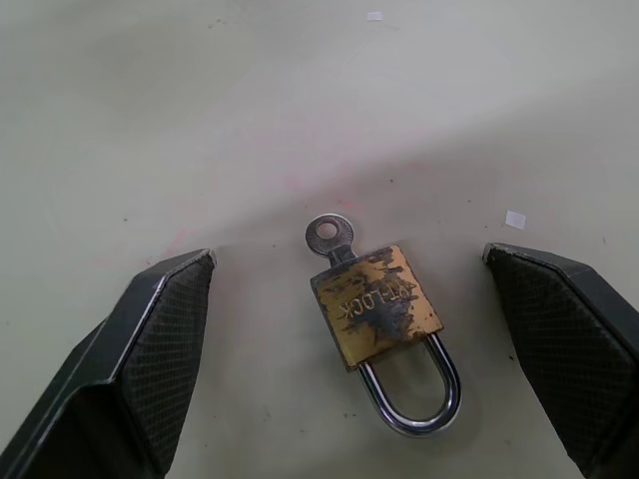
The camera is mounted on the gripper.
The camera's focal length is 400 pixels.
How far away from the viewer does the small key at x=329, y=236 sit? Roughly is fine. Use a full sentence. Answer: The small key at x=329, y=236 has a depth from the camera of 4 in.
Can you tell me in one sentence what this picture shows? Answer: A worn brass-coloured padlock with a key in it lies on a pale, speckled surface between two black gripper fingers.
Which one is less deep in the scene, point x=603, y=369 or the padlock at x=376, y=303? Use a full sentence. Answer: Between point x=603, y=369 and the padlock at x=376, y=303, the one that comes first in depth is point x=603, y=369.
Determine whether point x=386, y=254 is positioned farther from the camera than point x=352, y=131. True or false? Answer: false
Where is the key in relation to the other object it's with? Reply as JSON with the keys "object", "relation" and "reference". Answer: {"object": "key", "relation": "in", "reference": "padlock"}
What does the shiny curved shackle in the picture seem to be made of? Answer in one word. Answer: Metal
